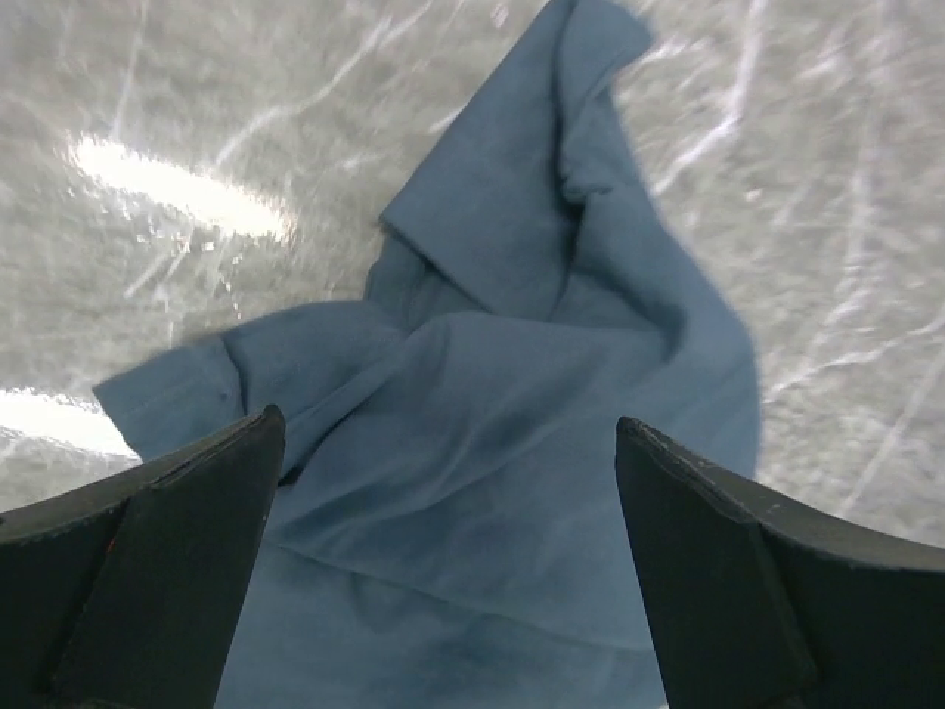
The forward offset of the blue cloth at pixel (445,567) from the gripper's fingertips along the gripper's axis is 0.8 centimeters.
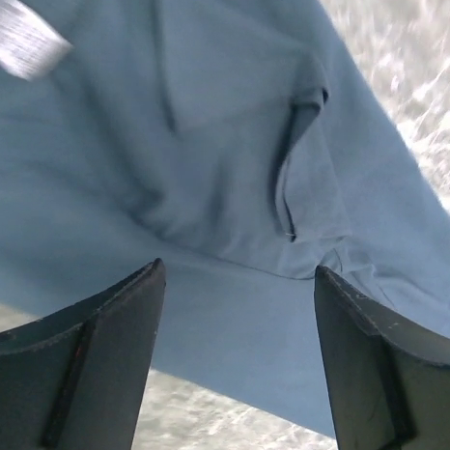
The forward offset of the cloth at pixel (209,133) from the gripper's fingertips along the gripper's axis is 9.9 centimeters.
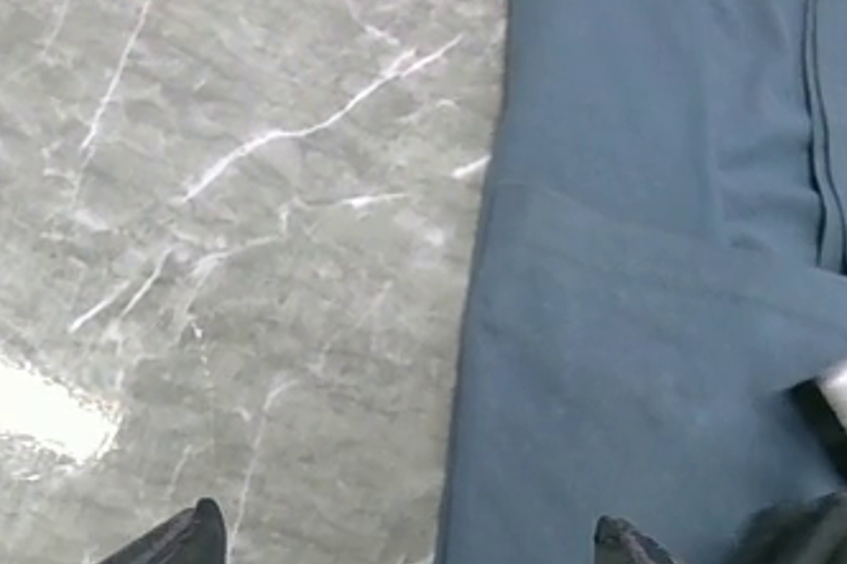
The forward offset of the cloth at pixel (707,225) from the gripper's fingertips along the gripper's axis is 25.0 centimeters.
